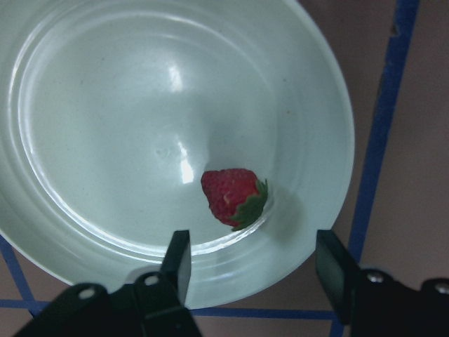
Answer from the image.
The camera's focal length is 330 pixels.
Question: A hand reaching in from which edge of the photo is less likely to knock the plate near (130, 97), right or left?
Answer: Right

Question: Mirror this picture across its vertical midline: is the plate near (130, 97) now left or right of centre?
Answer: Right

